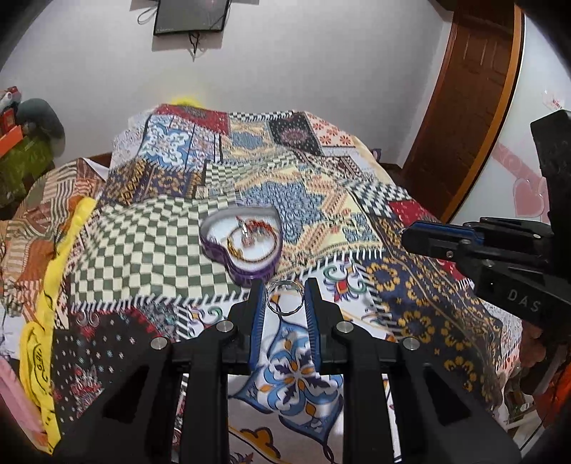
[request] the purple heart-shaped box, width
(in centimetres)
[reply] 9.2 centimetres
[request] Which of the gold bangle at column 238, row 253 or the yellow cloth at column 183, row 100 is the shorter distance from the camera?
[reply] The gold bangle
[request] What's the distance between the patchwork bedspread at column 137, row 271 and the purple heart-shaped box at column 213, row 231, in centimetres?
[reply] 10.6 centimetres
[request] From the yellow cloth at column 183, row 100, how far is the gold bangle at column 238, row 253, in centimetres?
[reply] 128.4 centimetres
